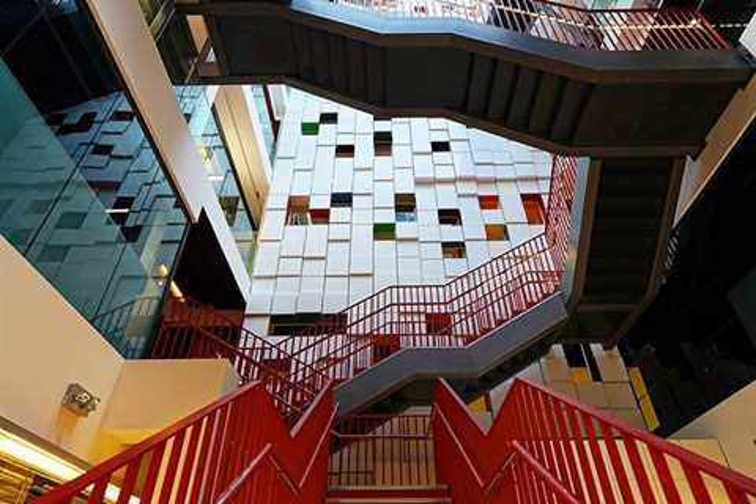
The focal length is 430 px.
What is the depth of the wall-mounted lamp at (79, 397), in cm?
383.0
